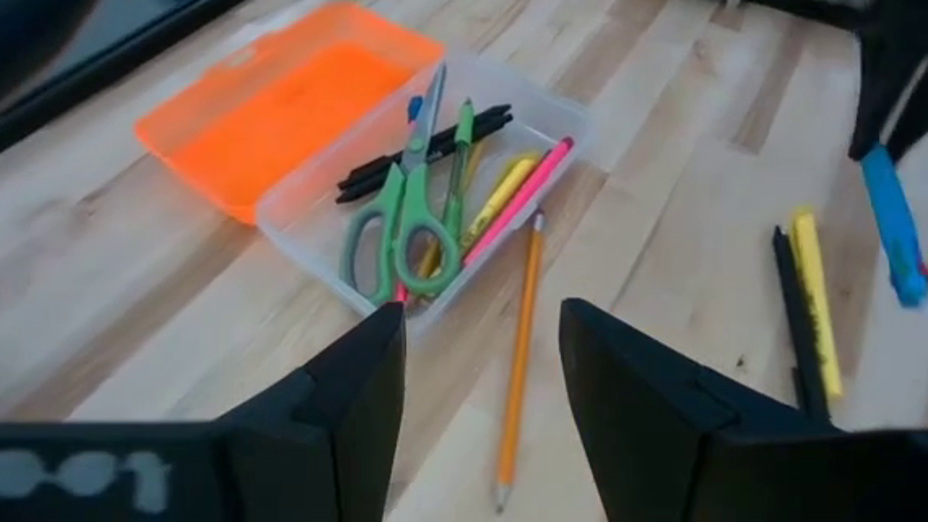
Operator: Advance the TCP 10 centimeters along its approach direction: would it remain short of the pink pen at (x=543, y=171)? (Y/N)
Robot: Y
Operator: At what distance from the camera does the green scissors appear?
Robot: ~33.6 centimeters
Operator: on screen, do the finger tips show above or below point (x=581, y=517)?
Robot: above
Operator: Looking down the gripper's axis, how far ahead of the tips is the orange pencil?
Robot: ~14.3 centimeters
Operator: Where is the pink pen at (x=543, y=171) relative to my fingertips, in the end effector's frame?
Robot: right 5.9 centimeters, down 2.7 centimeters, forward 26.0 centimeters
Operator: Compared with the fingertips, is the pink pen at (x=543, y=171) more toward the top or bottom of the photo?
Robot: top
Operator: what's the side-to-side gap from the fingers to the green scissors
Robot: left 3.8 centimeters
